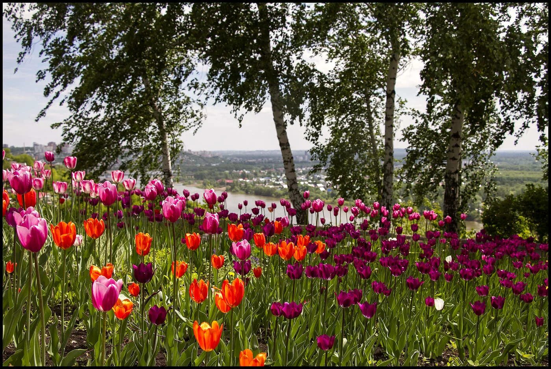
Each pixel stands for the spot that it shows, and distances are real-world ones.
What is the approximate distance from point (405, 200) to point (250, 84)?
16114 mm

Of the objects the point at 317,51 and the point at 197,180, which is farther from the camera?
the point at 197,180

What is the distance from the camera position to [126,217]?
4363 mm

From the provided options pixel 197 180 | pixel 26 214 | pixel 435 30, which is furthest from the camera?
pixel 197 180

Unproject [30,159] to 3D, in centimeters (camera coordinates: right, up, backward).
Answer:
(-801, 81, -1289)

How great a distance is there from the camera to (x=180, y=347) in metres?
2.12

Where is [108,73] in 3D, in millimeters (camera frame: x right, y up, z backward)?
(-3786, 2518, -8930)

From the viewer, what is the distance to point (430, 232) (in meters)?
3.98

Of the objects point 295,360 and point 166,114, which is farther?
point 166,114

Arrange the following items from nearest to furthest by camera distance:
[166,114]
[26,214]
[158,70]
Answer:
[26,214] < [158,70] < [166,114]

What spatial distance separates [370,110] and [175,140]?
6.00 m

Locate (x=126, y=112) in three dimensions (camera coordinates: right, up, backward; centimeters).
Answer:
(-382, 185, -1016)

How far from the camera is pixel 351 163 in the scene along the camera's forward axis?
11914 mm

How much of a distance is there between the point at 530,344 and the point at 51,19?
37.7 ft

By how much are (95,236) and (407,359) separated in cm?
178

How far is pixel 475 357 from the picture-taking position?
232 centimetres

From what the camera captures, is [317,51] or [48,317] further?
[317,51]

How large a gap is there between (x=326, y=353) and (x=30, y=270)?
4.17 ft

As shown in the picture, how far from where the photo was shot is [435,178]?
11.1m

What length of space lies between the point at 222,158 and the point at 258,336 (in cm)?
1877

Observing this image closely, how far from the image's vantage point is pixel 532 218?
8.27 m

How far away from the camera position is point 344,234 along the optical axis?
3641 millimetres

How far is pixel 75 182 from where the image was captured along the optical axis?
148 inches
